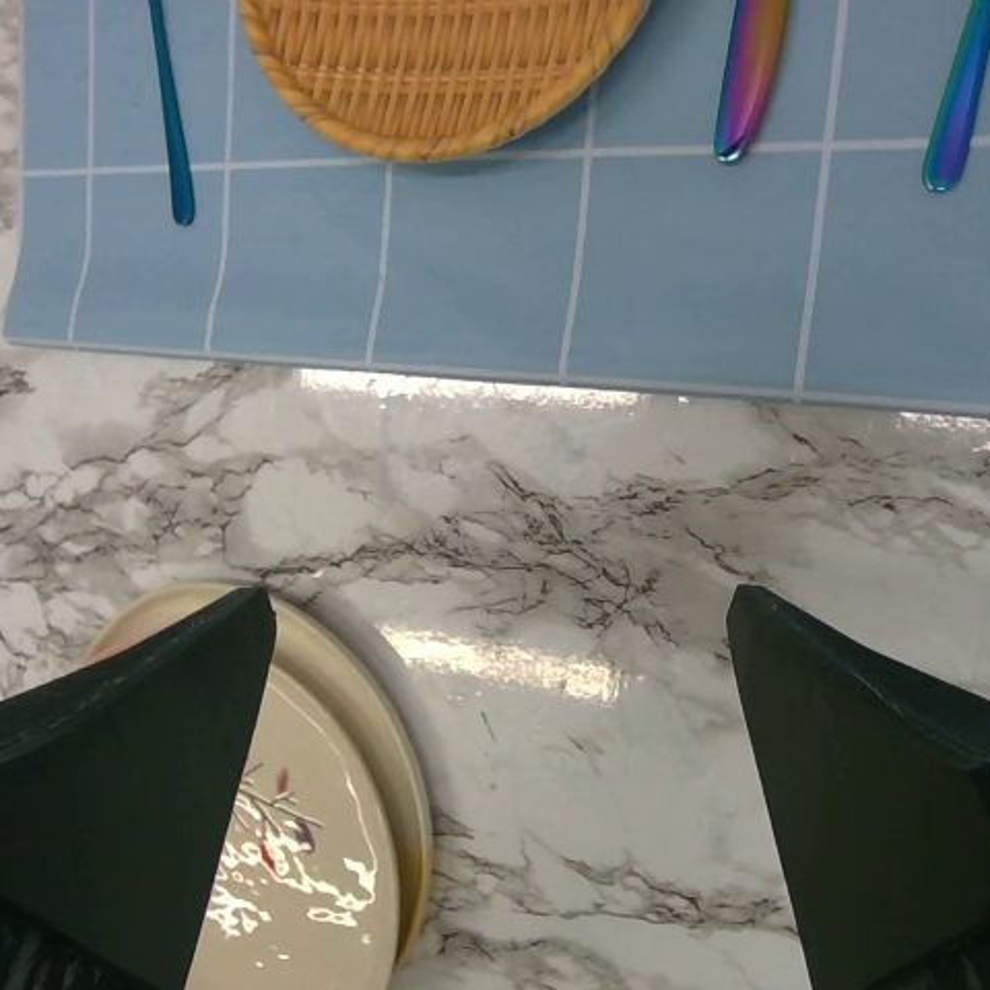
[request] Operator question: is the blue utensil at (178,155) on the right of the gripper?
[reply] no
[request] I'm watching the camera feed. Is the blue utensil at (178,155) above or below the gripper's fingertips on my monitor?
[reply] The blue utensil at (178,155) appears above the gripper's fingertips in the image.
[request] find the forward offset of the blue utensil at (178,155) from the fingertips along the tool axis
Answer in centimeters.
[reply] Roughly 26.8 cm ahead of the tips.
